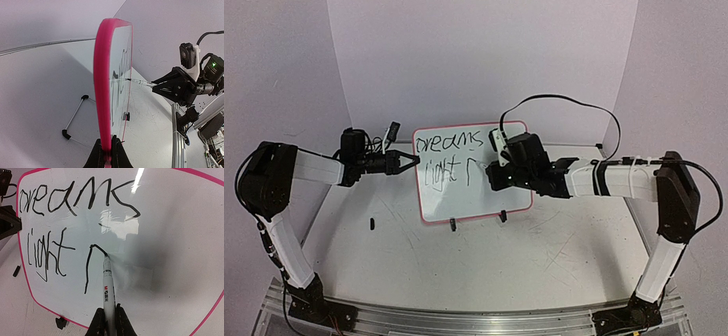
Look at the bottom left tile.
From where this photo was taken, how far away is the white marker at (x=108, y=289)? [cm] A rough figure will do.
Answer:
10
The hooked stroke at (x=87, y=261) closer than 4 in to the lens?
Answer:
No.
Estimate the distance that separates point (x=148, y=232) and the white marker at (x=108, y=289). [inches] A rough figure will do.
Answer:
3
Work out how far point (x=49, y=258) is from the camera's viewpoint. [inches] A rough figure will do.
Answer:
7
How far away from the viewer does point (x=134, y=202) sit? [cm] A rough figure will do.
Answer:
11
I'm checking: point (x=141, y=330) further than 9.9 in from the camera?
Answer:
No.
